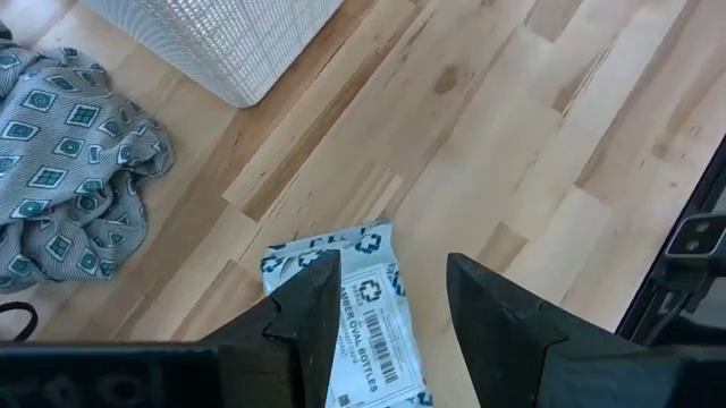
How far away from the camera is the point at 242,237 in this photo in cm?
33.9

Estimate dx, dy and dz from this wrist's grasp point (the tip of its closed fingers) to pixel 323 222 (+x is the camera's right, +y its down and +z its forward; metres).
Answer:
(-0.049, -0.005, 0.231)

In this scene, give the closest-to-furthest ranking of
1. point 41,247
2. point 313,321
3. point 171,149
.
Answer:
point 313,321 < point 41,247 < point 171,149

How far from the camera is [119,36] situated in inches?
15.01

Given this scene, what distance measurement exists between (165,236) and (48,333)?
13.0cm

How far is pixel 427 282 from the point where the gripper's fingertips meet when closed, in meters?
0.229

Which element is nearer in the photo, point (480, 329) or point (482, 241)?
point (480, 329)

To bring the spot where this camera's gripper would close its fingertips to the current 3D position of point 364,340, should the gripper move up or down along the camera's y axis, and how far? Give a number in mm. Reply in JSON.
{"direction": "down", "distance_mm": 82}

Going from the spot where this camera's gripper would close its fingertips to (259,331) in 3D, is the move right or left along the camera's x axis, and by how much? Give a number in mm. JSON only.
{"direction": "left", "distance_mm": 28}

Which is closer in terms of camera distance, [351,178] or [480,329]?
[480,329]

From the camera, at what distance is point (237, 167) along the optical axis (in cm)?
35.2

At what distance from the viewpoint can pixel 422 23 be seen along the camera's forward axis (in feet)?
1.249

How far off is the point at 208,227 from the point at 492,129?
28.7 centimetres

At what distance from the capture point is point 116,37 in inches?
15.00

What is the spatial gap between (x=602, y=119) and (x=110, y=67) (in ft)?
1.640

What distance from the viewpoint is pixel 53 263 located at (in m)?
0.291

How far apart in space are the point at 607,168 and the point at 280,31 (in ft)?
1.070

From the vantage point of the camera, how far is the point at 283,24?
0.310m

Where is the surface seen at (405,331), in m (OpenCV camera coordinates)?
(0.031, 0.097, 0.286)

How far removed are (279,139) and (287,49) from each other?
0.084 metres

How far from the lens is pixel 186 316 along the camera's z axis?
0.326 meters

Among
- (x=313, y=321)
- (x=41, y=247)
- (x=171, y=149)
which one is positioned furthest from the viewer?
(x=171, y=149)

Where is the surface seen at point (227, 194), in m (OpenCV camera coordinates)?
(-0.131, -0.013, 0.347)

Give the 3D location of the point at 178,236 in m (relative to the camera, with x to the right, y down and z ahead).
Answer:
(-0.174, 0.027, 0.340)

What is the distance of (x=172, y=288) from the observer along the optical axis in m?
0.331

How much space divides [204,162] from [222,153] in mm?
19

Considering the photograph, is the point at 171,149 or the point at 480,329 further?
the point at 171,149
